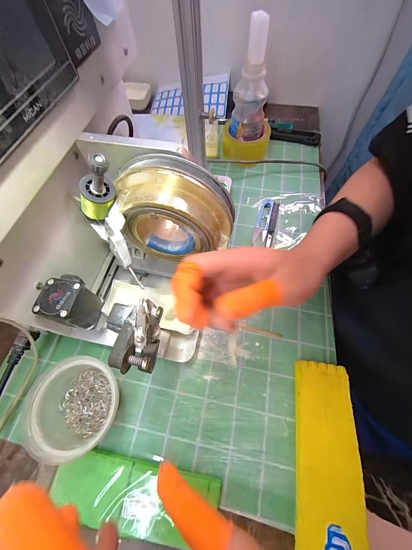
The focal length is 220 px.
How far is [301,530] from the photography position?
207mm

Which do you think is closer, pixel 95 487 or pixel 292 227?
pixel 95 487

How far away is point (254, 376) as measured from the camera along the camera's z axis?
0.29 metres

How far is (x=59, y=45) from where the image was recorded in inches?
6.88

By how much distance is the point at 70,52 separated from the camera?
0.614 feet

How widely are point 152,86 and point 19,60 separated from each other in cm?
54.4

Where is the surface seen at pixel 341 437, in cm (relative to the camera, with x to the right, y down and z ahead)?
(14.9, 17.8, 23.9)

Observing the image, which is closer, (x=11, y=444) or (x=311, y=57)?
(x=11, y=444)

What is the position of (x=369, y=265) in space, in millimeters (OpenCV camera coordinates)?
(203, -12, 270)

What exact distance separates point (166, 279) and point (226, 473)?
250mm

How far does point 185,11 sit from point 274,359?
0.41m

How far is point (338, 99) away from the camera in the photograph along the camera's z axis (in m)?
0.55

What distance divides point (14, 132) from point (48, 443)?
0.29 m

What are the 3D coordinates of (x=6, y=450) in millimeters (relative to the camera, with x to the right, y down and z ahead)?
(-244, 215, 266)

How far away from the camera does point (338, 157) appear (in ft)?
2.15

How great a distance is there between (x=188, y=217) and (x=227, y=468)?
0.920 ft

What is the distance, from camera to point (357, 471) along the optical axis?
22.5 centimetres

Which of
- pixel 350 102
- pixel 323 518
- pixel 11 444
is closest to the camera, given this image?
pixel 323 518

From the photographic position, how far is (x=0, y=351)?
317 mm

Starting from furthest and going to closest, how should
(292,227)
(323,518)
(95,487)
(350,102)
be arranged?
(350,102) > (292,227) > (95,487) > (323,518)

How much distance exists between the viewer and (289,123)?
20.07 inches

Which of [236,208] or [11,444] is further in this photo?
[236,208]

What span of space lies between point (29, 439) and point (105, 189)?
0.27m
